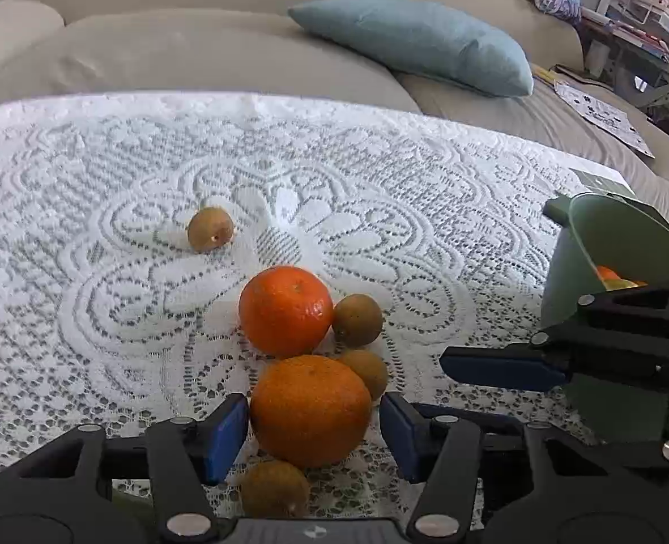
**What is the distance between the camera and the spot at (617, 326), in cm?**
13.8 cm

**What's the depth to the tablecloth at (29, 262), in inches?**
8.1 in

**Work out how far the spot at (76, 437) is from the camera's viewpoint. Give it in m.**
0.082 m

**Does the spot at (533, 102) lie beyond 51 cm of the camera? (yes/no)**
Yes

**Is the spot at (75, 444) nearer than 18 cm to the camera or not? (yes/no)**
Yes

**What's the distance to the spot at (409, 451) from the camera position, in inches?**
4.1 in

